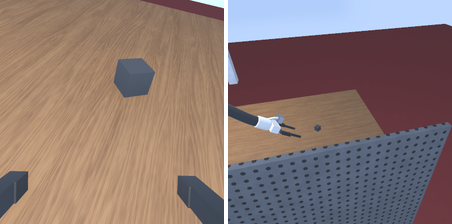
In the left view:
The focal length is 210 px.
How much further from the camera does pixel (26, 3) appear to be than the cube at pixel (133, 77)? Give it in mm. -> about 167 mm
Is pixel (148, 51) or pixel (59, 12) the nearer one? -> pixel (148, 51)
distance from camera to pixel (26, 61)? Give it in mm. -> about 228 mm
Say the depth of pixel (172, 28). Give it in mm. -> about 389 mm
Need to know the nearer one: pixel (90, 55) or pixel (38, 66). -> pixel (38, 66)
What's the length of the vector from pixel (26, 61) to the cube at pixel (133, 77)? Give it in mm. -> about 119 mm
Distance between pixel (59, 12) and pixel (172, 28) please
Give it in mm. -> about 201 mm
